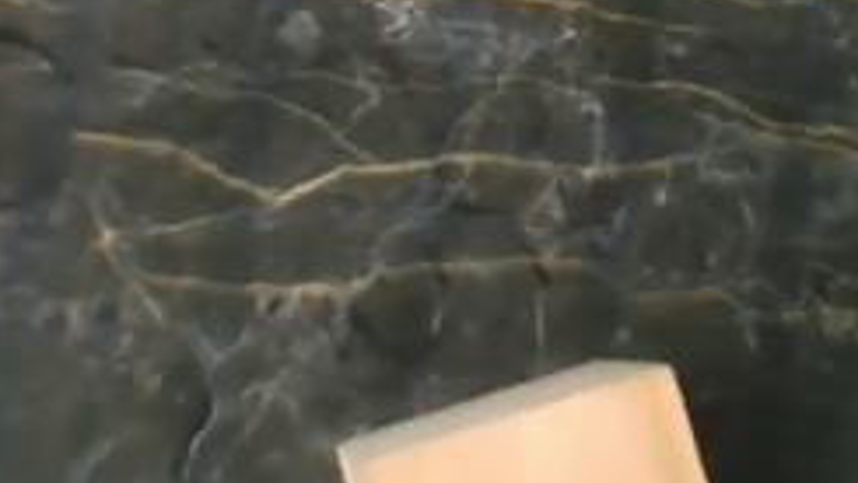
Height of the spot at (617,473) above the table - 2.4 in.
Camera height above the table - 13.3 in.
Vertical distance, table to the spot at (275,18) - 0.0 in.
